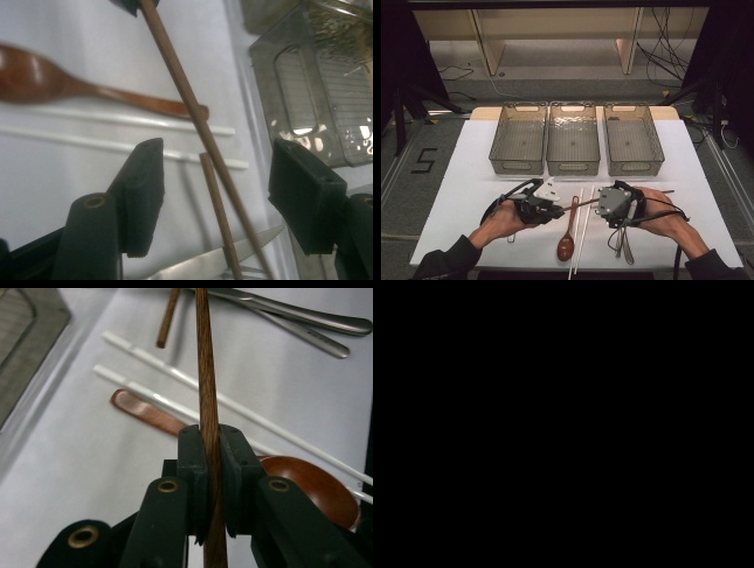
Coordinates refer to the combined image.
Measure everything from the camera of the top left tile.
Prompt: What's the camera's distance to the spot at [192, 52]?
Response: about 24.9 cm

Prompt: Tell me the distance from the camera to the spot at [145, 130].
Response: about 20.8 cm

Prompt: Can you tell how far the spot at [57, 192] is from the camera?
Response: about 17.0 cm

